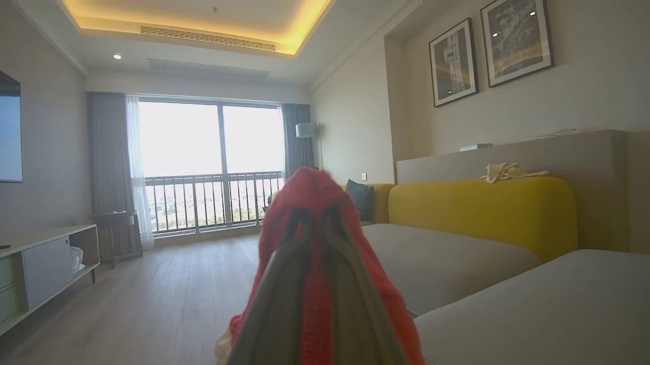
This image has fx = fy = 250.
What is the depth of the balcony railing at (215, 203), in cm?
336.1
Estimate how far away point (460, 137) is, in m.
2.06
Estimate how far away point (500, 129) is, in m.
1.78
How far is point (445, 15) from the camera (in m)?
2.14
